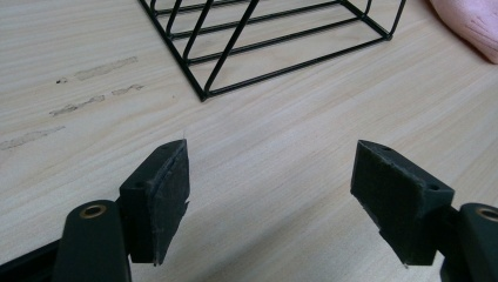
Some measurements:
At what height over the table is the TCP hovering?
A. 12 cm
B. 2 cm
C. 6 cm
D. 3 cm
D. 3 cm
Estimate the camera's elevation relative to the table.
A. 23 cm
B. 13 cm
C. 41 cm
B. 13 cm
